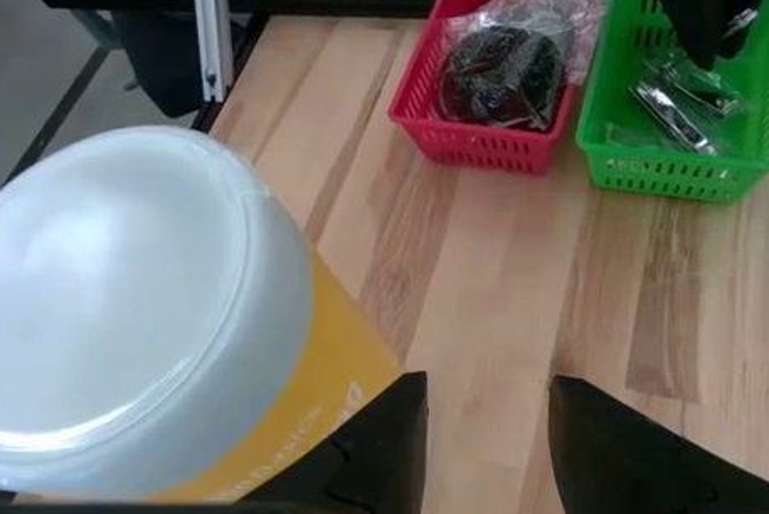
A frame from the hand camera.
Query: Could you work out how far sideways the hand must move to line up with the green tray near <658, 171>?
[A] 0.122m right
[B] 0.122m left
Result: A
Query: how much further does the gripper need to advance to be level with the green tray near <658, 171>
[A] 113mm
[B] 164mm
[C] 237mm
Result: C
